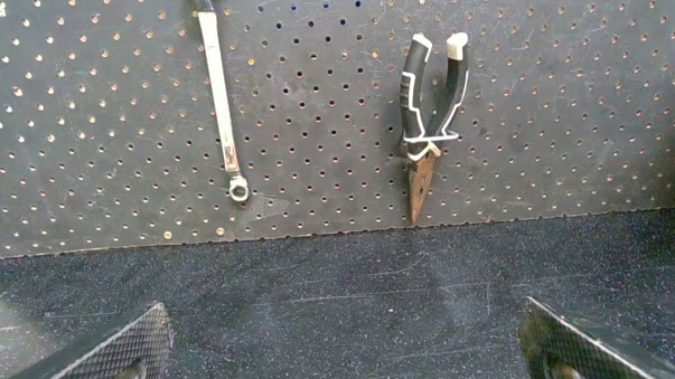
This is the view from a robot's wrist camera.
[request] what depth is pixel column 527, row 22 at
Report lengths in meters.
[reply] 0.301
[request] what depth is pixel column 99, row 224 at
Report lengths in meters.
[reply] 0.355
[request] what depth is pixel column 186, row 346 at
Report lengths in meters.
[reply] 0.269
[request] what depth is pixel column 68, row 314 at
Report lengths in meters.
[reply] 0.298
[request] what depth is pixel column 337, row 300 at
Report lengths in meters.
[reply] 0.301
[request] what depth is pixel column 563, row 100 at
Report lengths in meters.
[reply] 0.329
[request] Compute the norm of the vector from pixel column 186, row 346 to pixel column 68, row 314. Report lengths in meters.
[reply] 0.116
